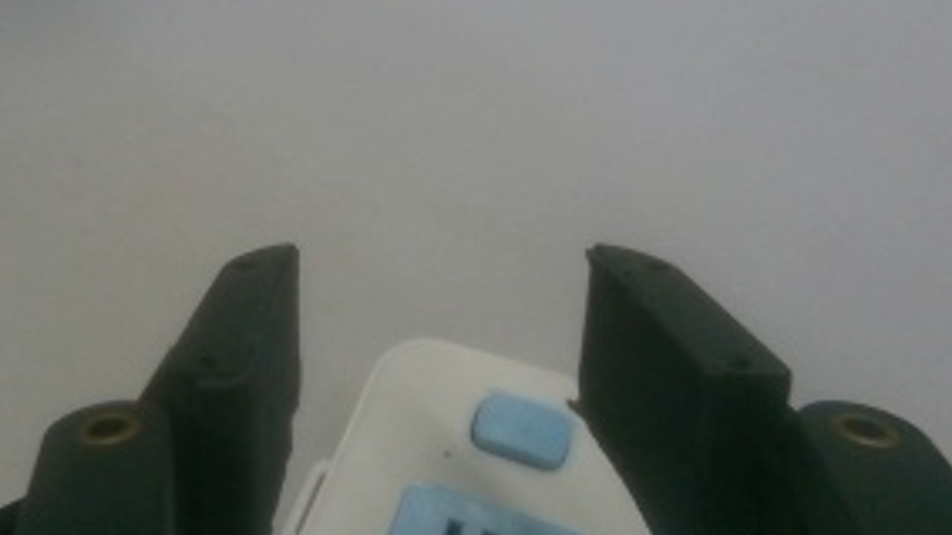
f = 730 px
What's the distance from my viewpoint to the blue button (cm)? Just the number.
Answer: 13.6
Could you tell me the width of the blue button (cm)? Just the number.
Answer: 1.2
